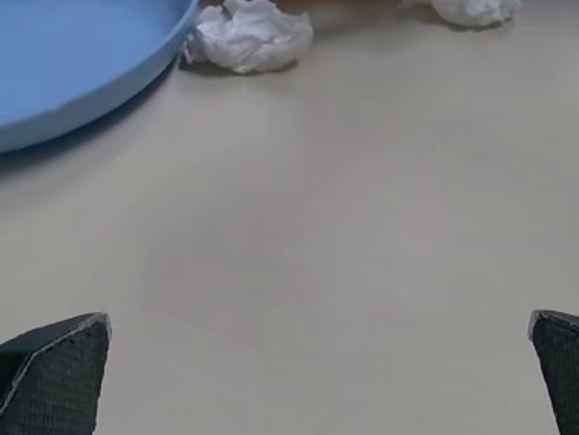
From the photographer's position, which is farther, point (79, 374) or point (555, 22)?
point (555, 22)

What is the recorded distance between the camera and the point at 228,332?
18.0 cm

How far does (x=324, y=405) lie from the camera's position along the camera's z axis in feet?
0.518

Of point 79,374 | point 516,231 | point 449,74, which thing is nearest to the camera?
point 79,374

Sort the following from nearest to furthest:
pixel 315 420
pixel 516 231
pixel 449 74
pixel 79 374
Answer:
pixel 79 374 < pixel 315 420 < pixel 516 231 < pixel 449 74

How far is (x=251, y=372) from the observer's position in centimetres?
16.8

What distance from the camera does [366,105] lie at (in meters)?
0.263

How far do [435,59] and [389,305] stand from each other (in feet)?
0.478

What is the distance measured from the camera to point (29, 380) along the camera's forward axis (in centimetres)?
7.0

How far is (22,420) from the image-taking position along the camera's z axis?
66 mm

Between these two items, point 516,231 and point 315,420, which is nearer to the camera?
point 315,420

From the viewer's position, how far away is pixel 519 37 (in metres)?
0.290

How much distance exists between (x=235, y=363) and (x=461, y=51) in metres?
0.189

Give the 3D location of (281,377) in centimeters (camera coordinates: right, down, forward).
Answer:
(-0.2, 4.5, 16.6)

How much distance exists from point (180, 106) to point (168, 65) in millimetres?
38

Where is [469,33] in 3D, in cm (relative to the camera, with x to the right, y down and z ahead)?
(8.4, -8.6, 29.8)

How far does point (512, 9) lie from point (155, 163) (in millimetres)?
188

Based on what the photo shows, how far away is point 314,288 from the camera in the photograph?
18.9 centimetres

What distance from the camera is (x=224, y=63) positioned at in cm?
29.1

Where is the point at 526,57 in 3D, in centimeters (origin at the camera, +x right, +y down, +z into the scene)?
(10.3, -6.9, 27.7)

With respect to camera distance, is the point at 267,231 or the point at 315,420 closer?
the point at 315,420

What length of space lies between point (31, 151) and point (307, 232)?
136 millimetres

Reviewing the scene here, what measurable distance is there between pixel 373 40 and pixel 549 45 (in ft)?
0.257
